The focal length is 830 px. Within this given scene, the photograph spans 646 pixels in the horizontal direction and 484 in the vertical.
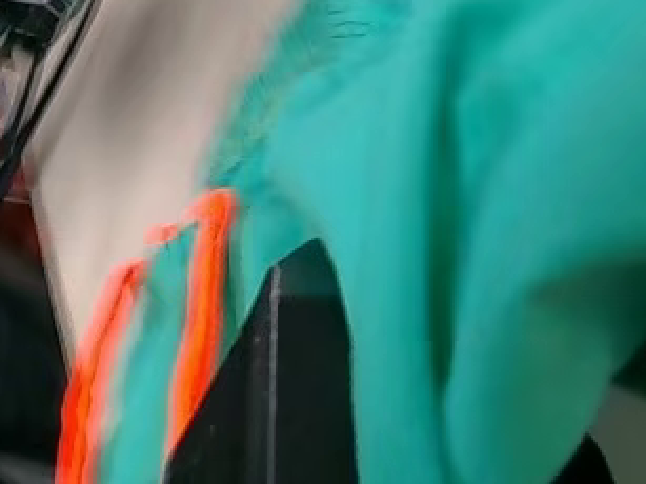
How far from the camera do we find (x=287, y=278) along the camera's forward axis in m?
0.070

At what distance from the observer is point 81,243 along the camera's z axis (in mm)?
334

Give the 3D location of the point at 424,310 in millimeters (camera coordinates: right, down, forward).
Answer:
(8, 5, 64)

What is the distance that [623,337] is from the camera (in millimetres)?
66

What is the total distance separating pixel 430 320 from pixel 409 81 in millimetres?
22

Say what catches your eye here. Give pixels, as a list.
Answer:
- shorts (628, 87)

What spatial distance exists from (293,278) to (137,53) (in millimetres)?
312

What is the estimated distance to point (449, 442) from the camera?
0.062 m

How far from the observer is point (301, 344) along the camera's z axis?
6.5cm

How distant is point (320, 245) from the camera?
0.074 meters

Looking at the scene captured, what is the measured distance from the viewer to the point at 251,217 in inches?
5.02

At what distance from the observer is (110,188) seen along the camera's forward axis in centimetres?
33.3

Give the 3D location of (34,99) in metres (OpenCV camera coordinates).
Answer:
(-0.138, -0.069, 0.393)
